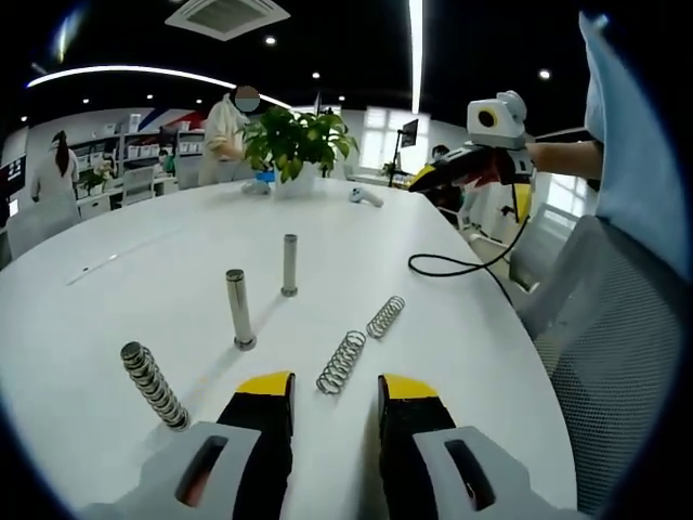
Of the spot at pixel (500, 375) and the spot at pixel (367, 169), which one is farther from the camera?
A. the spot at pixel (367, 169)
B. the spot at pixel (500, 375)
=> A.
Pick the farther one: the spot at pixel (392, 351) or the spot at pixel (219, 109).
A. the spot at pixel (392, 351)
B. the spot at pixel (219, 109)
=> B.
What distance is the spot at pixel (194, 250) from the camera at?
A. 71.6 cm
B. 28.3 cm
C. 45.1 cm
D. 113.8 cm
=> B.
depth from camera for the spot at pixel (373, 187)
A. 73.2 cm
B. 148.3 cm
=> B.
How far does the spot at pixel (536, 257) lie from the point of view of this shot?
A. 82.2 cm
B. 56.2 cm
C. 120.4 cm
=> A.
